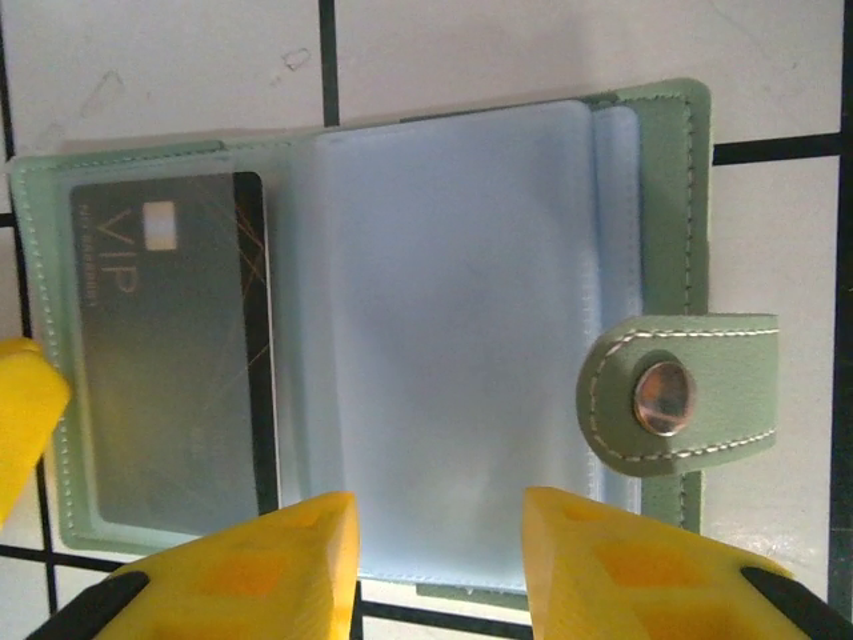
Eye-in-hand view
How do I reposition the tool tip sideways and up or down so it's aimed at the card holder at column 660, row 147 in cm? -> 4.0 cm right, 5.9 cm up.
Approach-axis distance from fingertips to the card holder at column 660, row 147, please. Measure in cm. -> 3.0 cm.
